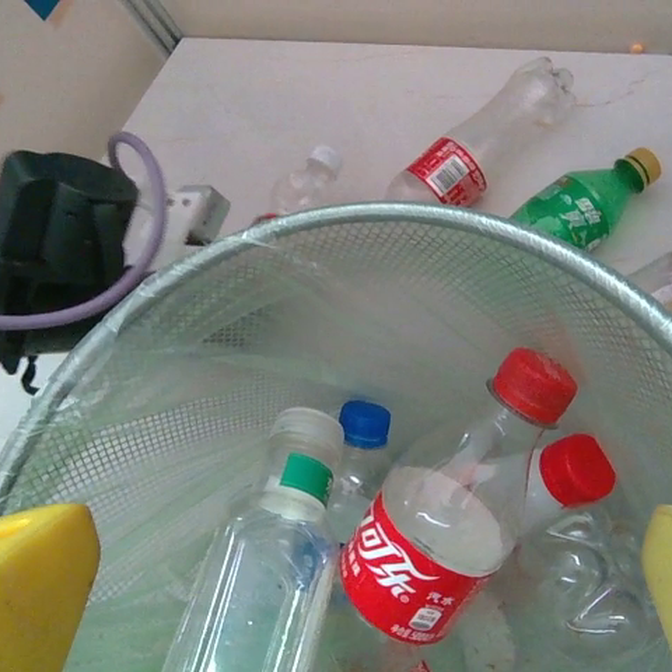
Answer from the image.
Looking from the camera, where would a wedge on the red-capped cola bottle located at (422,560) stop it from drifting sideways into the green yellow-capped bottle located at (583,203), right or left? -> right
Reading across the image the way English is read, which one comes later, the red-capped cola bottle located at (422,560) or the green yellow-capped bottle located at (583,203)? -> the green yellow-capped bottle
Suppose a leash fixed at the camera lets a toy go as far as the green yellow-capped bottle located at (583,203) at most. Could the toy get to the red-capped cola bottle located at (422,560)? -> yes
